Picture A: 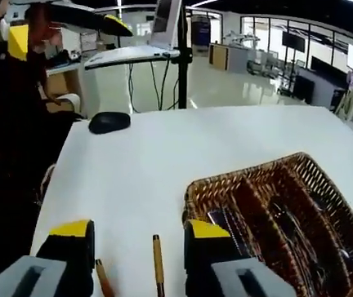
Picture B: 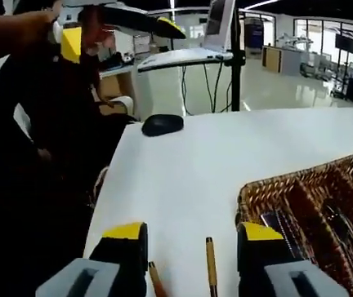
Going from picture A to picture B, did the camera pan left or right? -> left
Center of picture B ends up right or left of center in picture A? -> left
